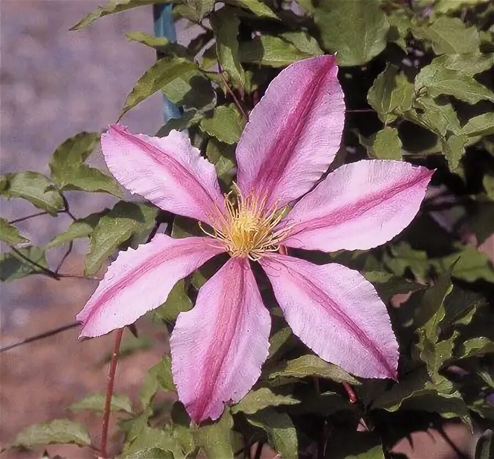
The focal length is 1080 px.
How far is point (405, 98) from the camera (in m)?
0.49
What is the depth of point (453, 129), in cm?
47.3
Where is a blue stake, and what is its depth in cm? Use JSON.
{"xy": [171, 35], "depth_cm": 51.3}
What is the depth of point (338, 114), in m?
0.44
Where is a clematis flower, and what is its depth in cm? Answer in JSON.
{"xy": [258, 237], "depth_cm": 46.1}
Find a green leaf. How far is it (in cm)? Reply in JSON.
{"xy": [312, 370], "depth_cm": 43.6}
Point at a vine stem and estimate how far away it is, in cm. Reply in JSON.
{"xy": [109, 392], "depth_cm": 53.3}
